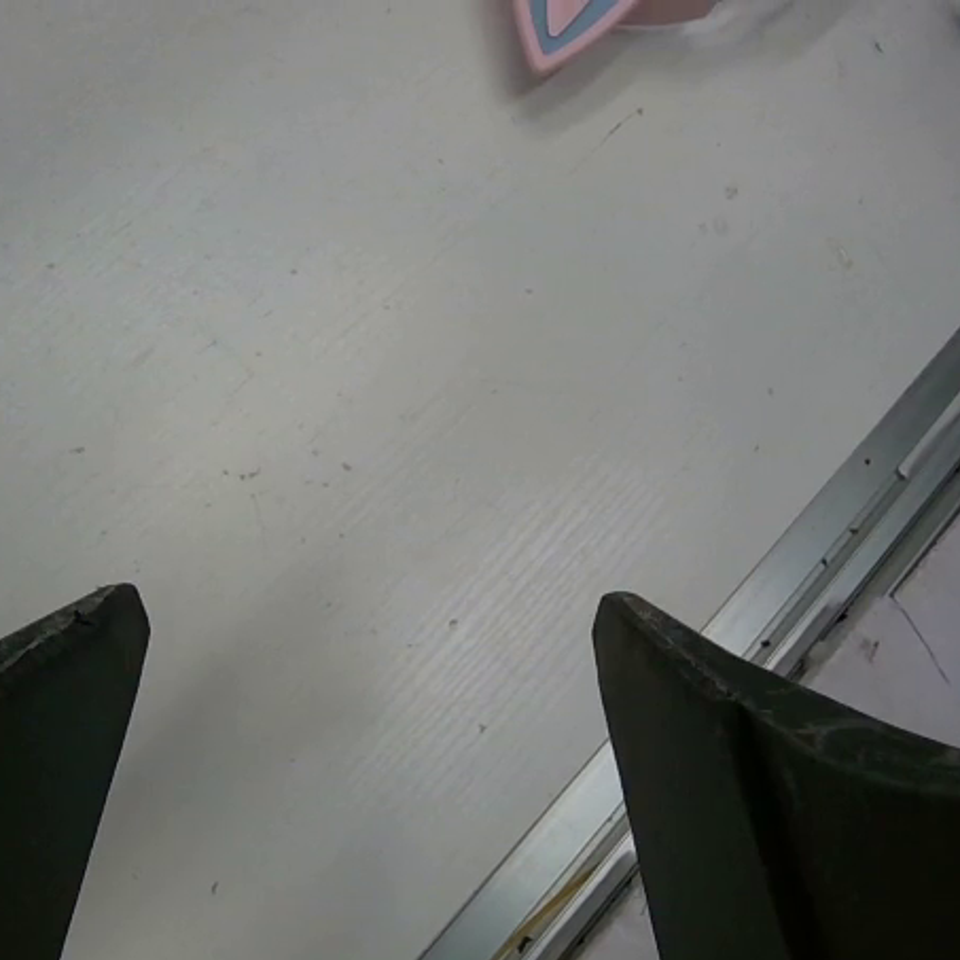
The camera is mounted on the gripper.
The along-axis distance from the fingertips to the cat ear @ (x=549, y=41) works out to 0.241 m.
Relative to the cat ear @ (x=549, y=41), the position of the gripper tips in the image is lower.
